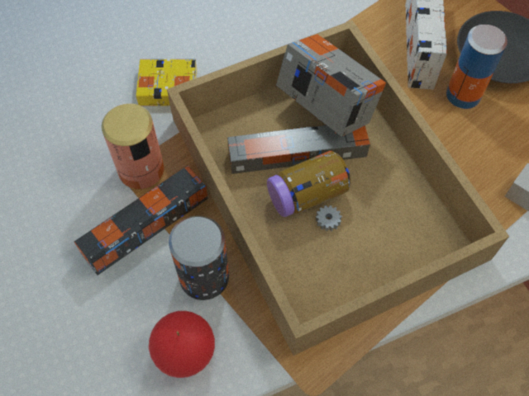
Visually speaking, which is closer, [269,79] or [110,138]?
[110,138]

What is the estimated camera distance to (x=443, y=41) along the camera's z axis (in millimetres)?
973

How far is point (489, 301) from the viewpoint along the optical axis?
5.672ft

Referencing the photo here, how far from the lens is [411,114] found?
0.924 m

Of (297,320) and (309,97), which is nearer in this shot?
(297,320)

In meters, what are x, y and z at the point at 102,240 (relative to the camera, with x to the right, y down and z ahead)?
(-0.212, 0.055, 0.871)

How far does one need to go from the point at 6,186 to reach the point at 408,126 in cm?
57.9

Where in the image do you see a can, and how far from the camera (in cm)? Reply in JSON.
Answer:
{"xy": [133, 145], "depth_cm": 85.1}

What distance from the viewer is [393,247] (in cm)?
90.7

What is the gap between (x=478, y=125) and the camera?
1.006 m

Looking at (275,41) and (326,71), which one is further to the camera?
(275,41)

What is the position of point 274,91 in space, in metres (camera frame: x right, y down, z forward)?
(0.015, -0.164, 1.032)

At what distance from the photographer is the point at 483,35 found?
0.916 meters

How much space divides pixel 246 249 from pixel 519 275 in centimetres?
36.7

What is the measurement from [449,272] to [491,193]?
0.168m

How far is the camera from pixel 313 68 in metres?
0.912

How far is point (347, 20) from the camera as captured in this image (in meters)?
1.108

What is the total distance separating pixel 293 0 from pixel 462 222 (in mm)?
482
